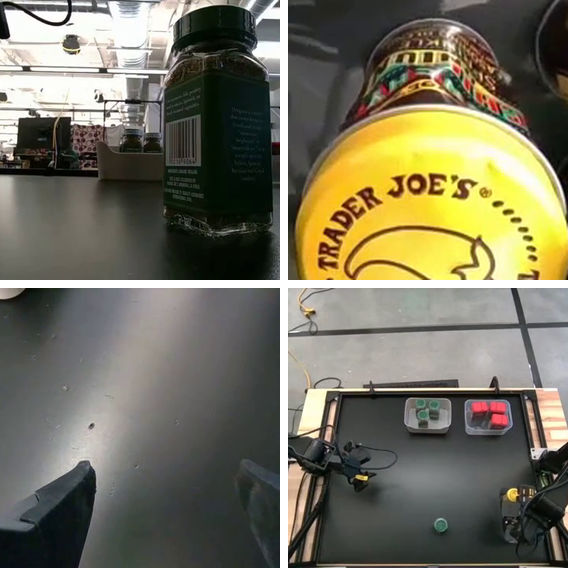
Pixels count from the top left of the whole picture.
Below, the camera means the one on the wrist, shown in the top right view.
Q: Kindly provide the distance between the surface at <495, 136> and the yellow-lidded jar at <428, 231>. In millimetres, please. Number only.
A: 19
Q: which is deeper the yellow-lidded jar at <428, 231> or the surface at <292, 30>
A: surface at <292, 30>
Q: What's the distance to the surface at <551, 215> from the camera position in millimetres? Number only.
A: 85
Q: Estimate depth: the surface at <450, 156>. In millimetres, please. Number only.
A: 80
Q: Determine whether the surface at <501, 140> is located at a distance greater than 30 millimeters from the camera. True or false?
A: True.
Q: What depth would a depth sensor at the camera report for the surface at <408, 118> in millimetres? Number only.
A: 85
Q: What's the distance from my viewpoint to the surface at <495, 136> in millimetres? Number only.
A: 85
